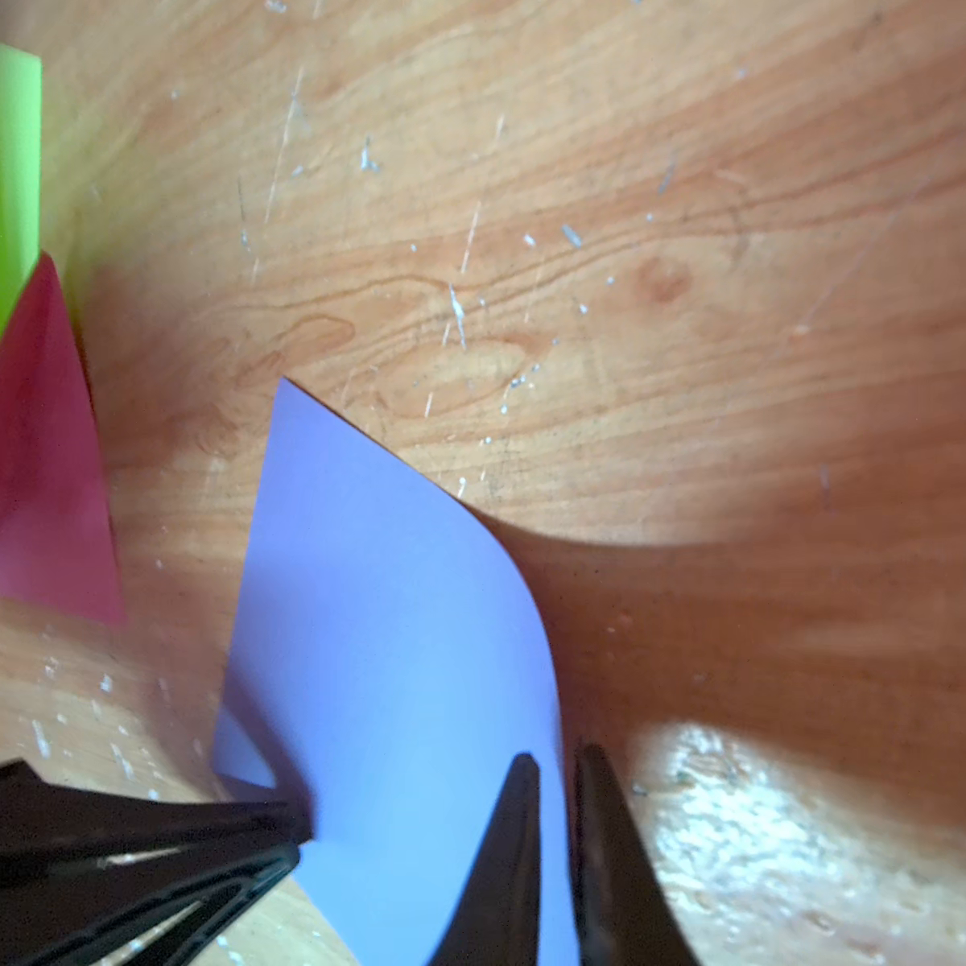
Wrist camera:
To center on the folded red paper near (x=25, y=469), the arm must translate left.
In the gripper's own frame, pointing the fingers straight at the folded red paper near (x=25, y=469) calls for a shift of 25.0 cm to the left and 2.3 cm down.
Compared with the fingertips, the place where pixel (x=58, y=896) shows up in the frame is lower.
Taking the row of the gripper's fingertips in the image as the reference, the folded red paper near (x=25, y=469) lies above it.
